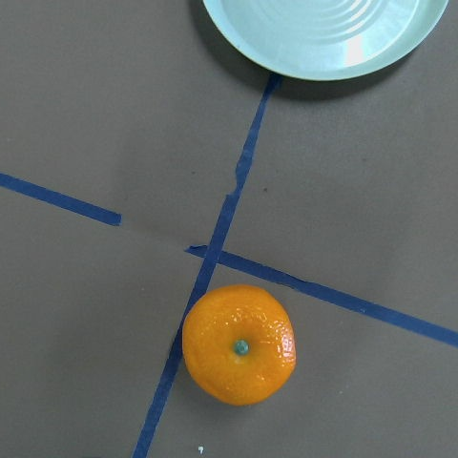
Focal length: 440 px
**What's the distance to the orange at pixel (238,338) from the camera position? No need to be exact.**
26 cm

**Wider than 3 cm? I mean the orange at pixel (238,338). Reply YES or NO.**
YES

